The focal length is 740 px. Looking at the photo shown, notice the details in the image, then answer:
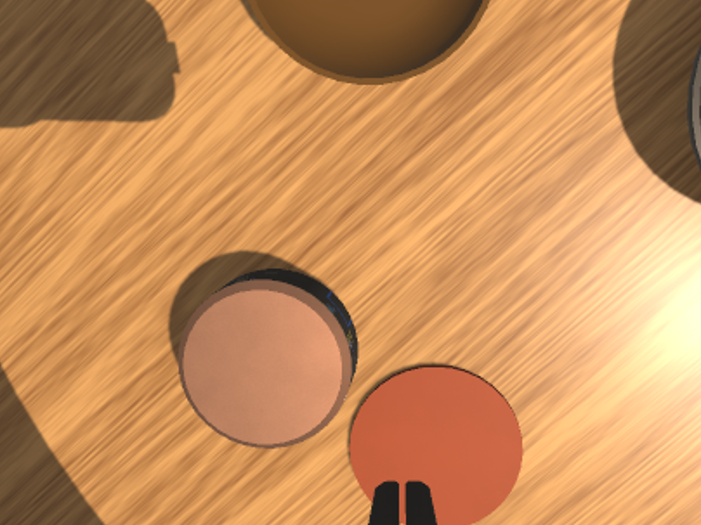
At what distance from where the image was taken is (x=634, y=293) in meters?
0.368

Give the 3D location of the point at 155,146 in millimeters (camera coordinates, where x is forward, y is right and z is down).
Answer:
(386, -99, -60)

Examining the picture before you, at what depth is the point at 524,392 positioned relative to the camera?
38.6 centimetres

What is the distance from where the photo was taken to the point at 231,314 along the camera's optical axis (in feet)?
1.184

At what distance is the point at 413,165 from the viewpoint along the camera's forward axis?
37.0 centimetres

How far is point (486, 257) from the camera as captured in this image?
1.228 ft

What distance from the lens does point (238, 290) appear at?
359 millimetres

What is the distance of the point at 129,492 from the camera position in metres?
0.426

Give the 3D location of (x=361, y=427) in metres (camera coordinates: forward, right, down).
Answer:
(0.397, 0.006, 0.086)

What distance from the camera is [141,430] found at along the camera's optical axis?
418mm

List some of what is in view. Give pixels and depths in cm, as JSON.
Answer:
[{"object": "coaster", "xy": [439, 442], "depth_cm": 39.3}, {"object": "can", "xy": [268, 357], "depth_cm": 36.3}]

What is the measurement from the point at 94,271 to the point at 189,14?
14.2 centimetres
